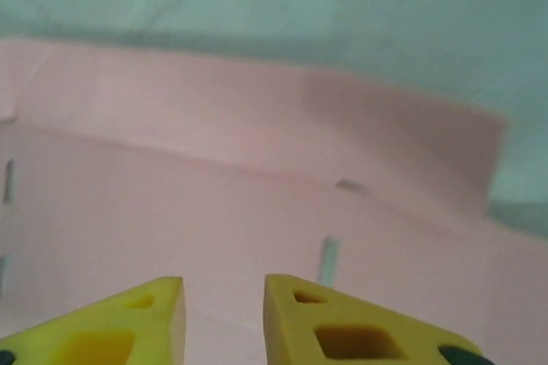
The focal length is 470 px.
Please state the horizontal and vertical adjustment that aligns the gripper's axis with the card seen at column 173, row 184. left: 1.8 centimetres and down: 2.7 centimetres
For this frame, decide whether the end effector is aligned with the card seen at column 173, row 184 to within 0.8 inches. no
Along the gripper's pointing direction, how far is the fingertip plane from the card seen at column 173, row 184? 8.4 centimetres
